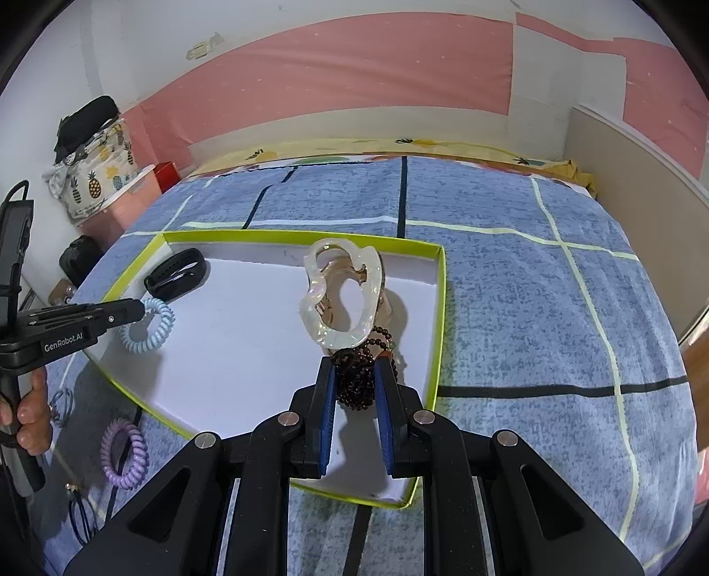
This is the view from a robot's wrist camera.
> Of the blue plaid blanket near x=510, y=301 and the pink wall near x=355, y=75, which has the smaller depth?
The blue plaid blanket
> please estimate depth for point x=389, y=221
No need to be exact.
24 centimeters
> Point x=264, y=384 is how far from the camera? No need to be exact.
15 centimeters
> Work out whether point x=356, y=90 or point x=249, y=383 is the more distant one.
Point x=356, y=90
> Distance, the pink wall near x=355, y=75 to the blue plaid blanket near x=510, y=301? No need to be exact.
120 centimeters
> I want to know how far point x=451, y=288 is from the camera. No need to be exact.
19 centimeters
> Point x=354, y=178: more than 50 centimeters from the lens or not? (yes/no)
No
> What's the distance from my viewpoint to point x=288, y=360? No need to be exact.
16 centimeters
